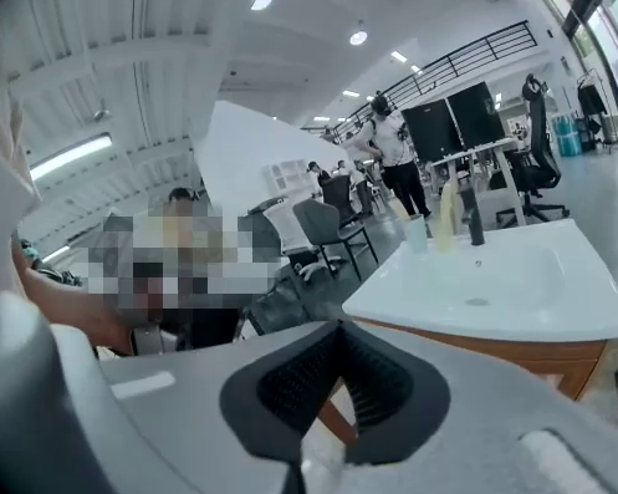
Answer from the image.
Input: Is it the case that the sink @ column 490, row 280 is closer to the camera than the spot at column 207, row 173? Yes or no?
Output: Yes.
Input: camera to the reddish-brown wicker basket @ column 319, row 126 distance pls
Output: The camera can't see the reddish-brown wicker basket from here.
